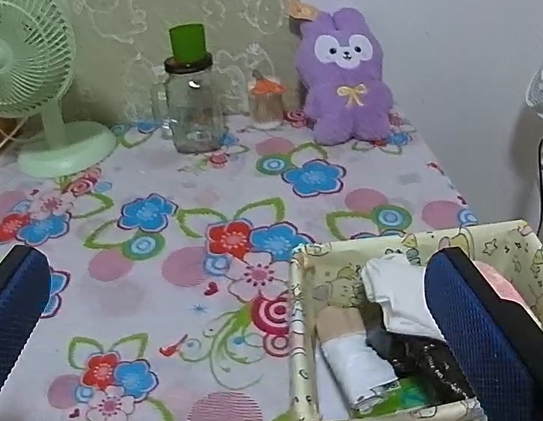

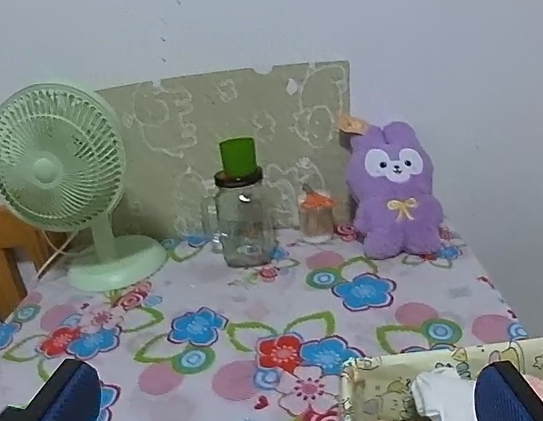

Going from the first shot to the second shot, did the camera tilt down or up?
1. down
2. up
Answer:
2.
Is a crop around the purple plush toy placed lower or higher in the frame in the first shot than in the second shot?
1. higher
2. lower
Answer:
1.
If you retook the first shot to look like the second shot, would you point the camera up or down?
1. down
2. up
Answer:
2.
